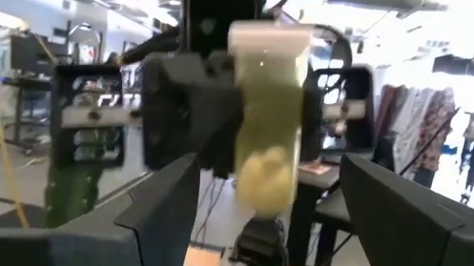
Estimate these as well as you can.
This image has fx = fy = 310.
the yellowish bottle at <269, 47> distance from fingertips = 0.043 m.
